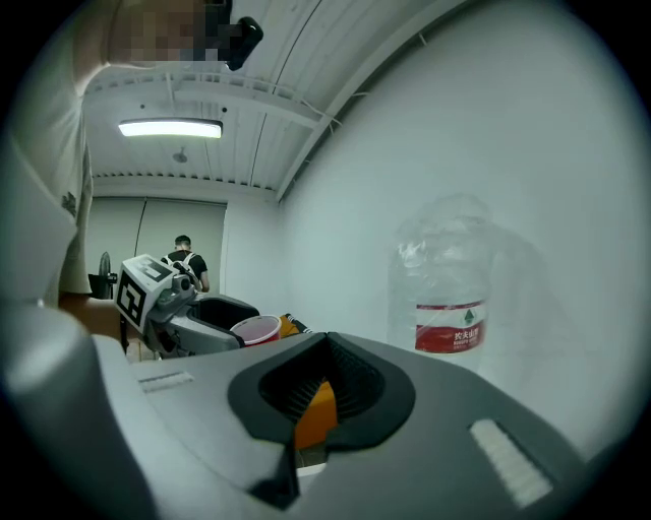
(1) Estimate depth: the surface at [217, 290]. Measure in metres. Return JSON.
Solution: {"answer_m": 2.465}
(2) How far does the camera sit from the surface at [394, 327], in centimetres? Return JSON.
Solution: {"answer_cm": 34.5}
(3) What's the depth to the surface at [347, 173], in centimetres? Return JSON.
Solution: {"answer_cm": 116.0}
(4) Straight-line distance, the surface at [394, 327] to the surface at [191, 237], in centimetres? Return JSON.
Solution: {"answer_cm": 340.5}
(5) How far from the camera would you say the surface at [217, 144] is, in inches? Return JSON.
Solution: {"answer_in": 60.2}
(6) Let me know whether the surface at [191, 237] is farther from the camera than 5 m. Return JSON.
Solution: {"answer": false}
